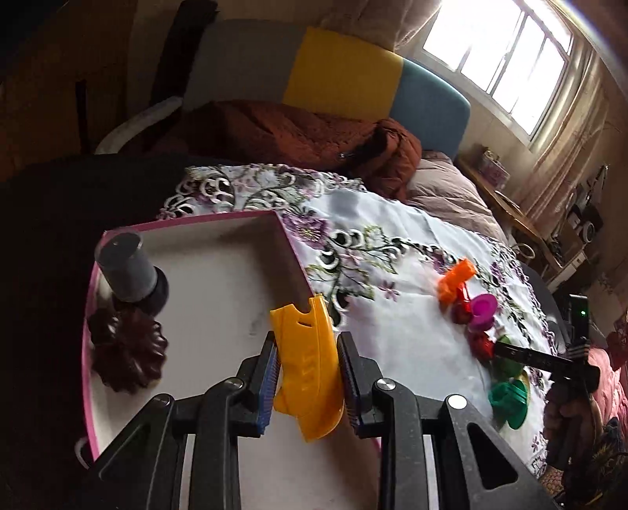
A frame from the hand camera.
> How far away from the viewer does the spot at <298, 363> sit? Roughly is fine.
10 cm
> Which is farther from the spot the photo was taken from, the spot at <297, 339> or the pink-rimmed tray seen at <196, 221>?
the pink-rimmed tray seen at <196, 221>
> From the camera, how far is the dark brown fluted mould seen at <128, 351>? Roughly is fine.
12 cm
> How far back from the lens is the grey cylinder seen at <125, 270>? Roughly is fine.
13 cm
